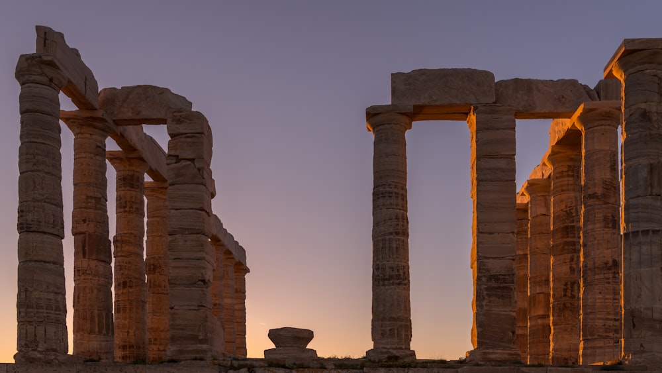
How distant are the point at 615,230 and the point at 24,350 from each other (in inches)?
706

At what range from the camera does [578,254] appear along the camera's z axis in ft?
102

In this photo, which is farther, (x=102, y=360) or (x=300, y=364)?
(x=102, y=360)

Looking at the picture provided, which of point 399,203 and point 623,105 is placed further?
point 399,203

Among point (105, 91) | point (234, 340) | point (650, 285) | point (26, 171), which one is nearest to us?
point (650, 285)

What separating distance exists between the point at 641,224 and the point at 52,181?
51.1 feet

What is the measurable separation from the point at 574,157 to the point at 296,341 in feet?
42.9

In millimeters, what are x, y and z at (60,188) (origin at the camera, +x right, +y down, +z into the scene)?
(-7678, 56, 23875)

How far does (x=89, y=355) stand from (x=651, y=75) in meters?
18.1

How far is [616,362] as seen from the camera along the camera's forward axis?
68.8ft

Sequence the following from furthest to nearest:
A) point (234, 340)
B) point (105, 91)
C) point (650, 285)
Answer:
point (234, 340)
point (105, 91)
point (650, 285)

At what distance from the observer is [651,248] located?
64.7ft

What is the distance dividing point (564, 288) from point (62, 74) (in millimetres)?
19201

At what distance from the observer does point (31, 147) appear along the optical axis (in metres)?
23.2

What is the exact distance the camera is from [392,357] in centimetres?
2452

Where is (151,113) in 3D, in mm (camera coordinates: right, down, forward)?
(-5965, -2417, 27906)

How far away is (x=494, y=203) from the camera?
2533 cm

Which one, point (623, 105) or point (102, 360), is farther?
point (102, 360)

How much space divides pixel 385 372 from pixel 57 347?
28.9ft

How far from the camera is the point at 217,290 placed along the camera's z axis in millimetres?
37938

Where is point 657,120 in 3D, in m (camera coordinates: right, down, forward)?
(7.86, -1.60, 20.27)

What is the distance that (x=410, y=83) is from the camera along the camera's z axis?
26.4 meters

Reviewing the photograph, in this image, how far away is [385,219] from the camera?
1021 inches
